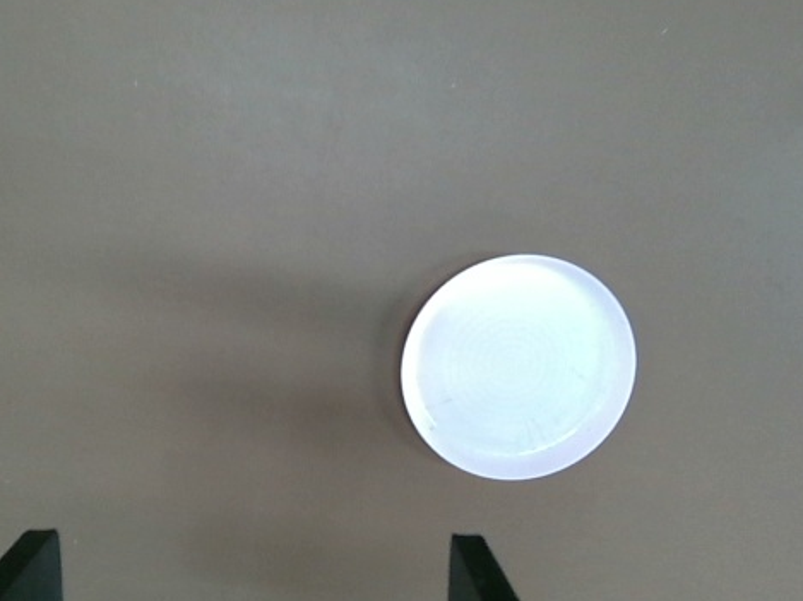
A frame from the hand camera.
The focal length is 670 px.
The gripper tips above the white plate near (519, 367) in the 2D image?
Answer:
no
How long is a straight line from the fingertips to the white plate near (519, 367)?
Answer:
16.4 in
